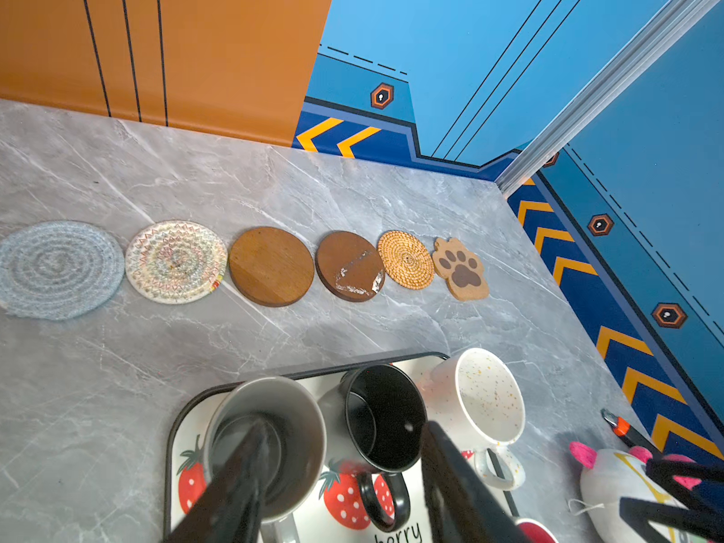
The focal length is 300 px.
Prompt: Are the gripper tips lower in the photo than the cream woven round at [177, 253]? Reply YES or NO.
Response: YES.

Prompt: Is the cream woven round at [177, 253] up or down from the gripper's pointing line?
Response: Down.

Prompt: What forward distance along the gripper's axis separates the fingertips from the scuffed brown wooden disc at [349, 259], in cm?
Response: 35 cm.

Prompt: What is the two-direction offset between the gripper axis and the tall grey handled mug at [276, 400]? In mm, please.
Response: Left by 56 mm / down by 122 mm.

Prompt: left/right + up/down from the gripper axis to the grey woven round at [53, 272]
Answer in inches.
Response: Left by 11 in / down by 2 in.

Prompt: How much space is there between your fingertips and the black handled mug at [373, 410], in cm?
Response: 27 cm.

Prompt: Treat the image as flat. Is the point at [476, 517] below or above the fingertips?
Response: Below.

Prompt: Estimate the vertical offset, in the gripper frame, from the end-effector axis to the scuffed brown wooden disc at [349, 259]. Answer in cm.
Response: Down by 11 cm.

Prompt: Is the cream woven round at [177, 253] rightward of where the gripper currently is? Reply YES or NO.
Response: NO.

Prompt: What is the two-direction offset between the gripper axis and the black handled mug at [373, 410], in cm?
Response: Right by 3 cm / down by 20 cm.

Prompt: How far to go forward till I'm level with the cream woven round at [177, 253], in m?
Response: 0.27 m.

